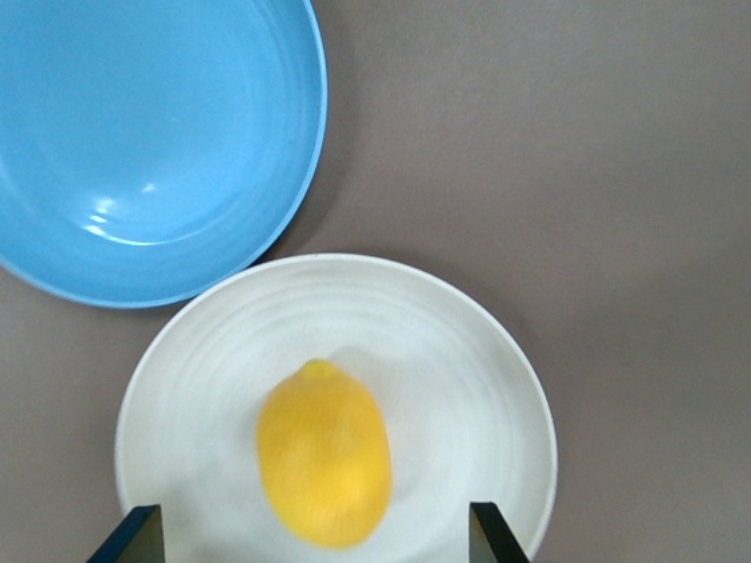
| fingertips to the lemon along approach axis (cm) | 5.4 |
